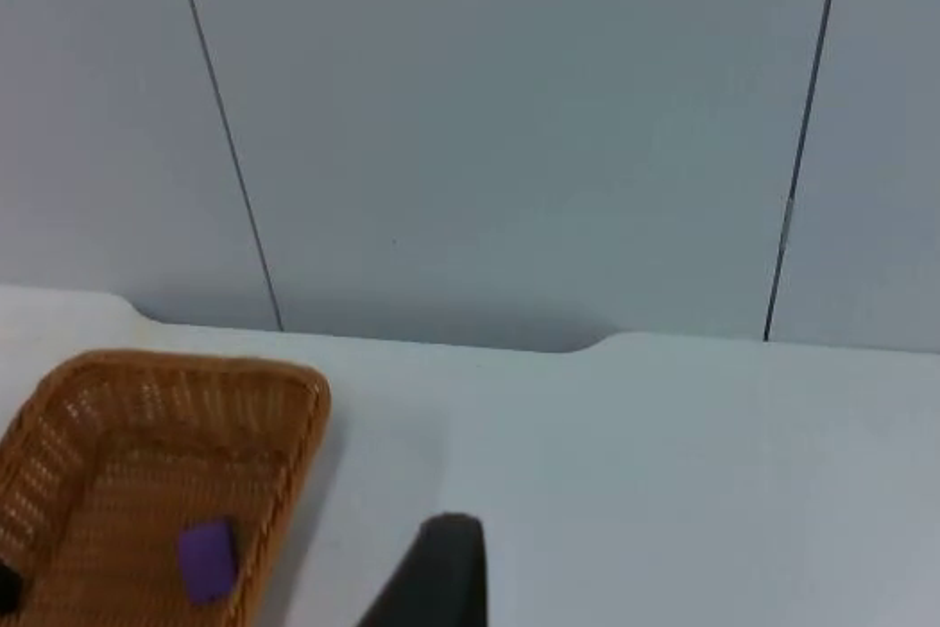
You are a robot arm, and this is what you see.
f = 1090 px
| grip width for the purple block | 3.2 centimetres |
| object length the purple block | 4.9 centimetres |
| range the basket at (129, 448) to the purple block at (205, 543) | 12.8 centimetres |
